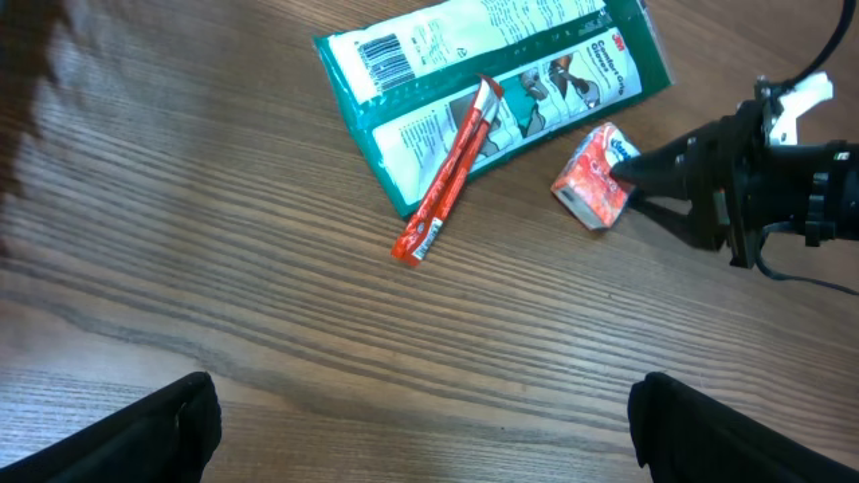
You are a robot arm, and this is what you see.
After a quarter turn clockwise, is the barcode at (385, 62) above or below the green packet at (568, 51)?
Above.
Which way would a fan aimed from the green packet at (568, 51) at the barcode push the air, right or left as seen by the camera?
Left.
